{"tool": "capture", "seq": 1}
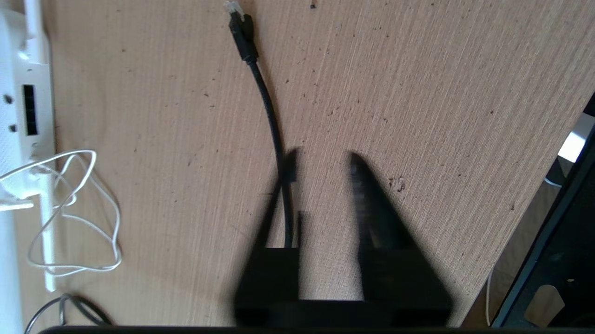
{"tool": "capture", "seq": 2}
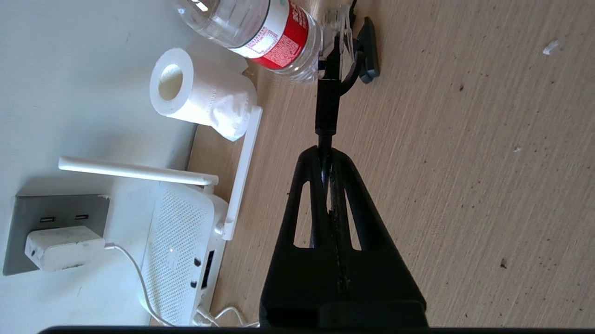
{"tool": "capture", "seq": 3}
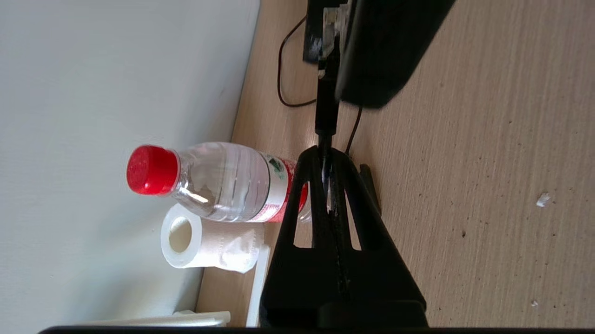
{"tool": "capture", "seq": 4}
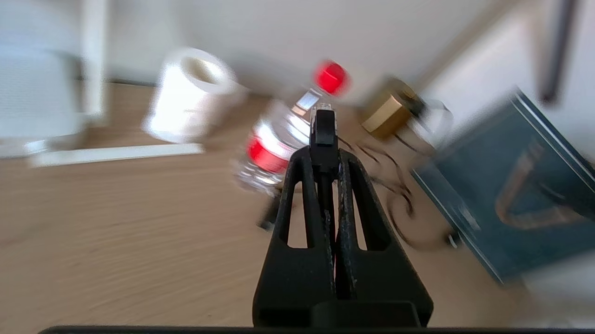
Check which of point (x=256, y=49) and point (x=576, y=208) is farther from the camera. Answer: point (x=576, y=208)
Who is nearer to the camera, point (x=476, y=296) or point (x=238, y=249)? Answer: point (x=238, y=249)
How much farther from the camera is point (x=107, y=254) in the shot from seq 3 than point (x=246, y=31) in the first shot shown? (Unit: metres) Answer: 0.148
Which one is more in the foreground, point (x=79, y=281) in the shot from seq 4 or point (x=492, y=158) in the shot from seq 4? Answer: point (x=79, y=281) in the shot from seq 4
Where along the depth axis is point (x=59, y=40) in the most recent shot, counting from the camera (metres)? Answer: 0.345
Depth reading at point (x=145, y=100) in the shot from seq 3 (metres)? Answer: 0.376
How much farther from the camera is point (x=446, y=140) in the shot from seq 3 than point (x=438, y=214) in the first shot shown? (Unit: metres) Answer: 0.100
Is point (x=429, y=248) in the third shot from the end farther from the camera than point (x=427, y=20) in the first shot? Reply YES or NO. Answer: YES
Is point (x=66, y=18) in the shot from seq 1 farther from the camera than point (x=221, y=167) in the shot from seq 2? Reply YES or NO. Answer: NO
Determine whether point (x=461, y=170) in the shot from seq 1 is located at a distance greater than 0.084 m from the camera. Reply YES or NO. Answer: YES
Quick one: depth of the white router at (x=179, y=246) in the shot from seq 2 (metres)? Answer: 0.435
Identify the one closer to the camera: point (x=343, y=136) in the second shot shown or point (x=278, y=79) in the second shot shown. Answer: point (x=343, y=136) in the second shot shown
